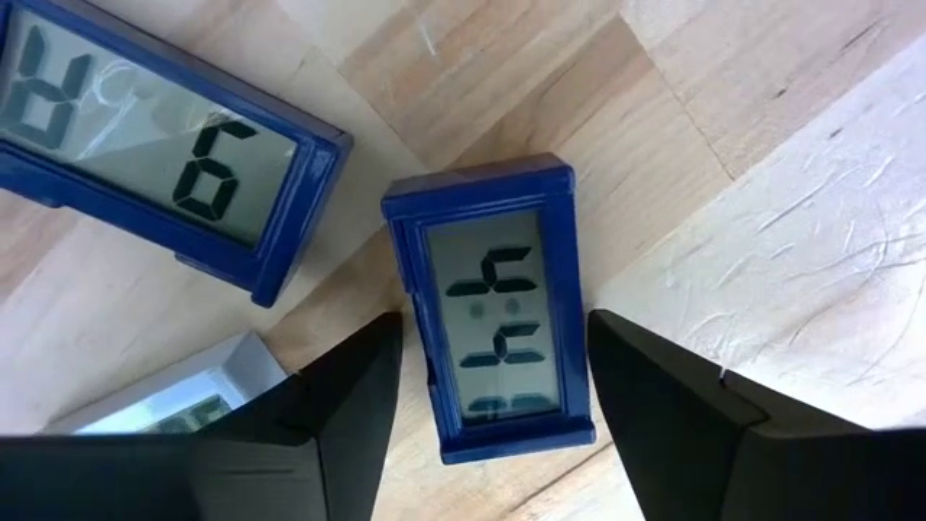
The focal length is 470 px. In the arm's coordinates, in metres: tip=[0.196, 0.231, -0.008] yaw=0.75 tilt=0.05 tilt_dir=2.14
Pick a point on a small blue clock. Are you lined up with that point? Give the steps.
Small blue clock: pixel (498, 313)
Spot straight below the gripper: (507, 341)
Gap right in the image ≈ -0.003 m
Gap up in the image ≈ 0.011 m
Image right, in the arm's axes = (cos(yaw), sin(yaw)) = (cos(0.75), sin(0.75)) = (0.732, 0.682)
Image up, in the arm's axes = (-sin(yaw), cos(yaw)) = (-0.682, 0.732)
Move = gap right × image right + gap up × image up = -0.003 × (0.732, 0.682) + 0.011 × (-0.682, 0.732) = (-0.010, 0.006) m
New position = tip + move = (0.196, 0.231) + (-0.010, 0.006) = (0.186, 0.237) m
Distance to move = √((-0.010)² + 0.006²) = 0.012 m
Lined up (within 0.02 m)? 0.012 < 0.02, so yes
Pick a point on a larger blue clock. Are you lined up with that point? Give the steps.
Larger blue clock: pixel (159, 138)
Spot straight below the gripper: (507, 341)
Gap right in the image ≈ -0.065 m
Gap up in the image ≈ 0.047 m
Image right, in the arm's axes = (cos(yaw), sin(yaw)) = (cos(0.75), sin(0.75)) = (0.732, 0.682)
Image up, in the arm's axes = (-sin(yaw), cos(yaw)) = (-0.682, 0.732)
Move = gap right × image right + gap up × image up = -0.065 × (0.732, 0.682) + 0.047 × (-0.682, 0.732) = (-0.080, -0.010) m
New position = tip + move = (0.196, 0.231) + (-0.080, -0.010) = (0.116, 0.221) m
Distance to move = √((-0.080)² + (-0.010)²) = 0.081 m
Lined up (within 0.02 m)? 0.081 ≥ 0.02, so no
